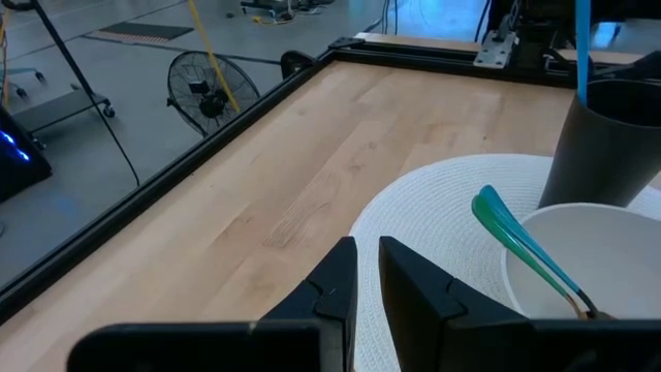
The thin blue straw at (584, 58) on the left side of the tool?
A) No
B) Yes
A)

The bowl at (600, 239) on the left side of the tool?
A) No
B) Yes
A)

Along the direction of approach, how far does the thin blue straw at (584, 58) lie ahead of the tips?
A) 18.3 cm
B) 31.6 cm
A)

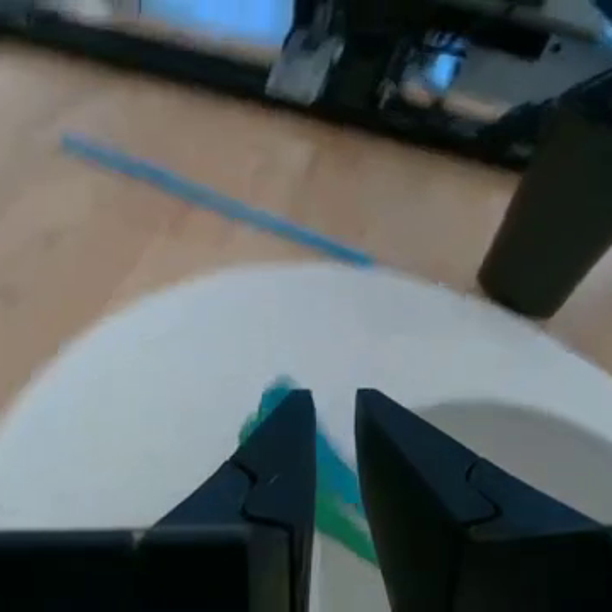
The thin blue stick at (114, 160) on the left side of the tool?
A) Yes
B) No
A)

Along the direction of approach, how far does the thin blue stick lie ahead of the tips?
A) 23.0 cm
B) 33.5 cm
B)

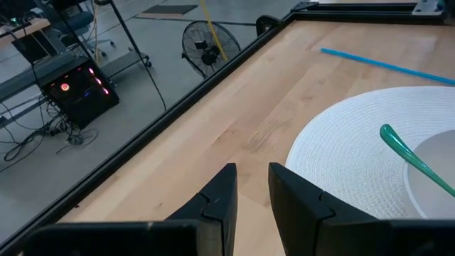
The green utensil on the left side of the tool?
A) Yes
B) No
B)

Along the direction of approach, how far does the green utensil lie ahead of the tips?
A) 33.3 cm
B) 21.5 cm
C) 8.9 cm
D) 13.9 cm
C)

